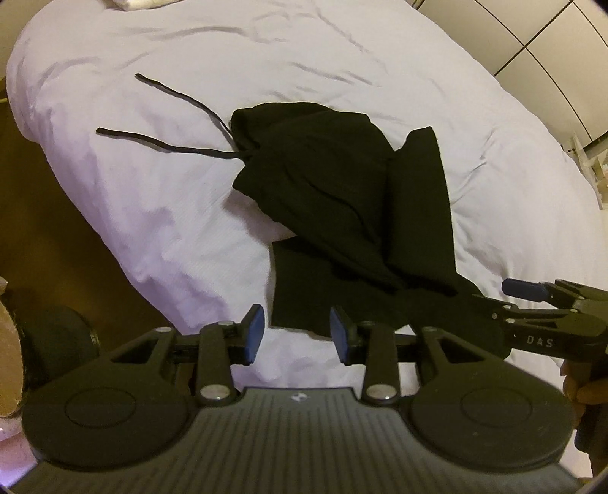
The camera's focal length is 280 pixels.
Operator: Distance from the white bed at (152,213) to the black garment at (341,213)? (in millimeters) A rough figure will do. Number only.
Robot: 219
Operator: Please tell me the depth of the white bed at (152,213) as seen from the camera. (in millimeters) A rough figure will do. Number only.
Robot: 299
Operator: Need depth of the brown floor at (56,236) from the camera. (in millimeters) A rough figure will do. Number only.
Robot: 882
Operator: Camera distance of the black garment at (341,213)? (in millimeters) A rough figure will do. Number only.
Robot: 318
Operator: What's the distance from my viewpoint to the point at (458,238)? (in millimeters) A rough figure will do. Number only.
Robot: 409
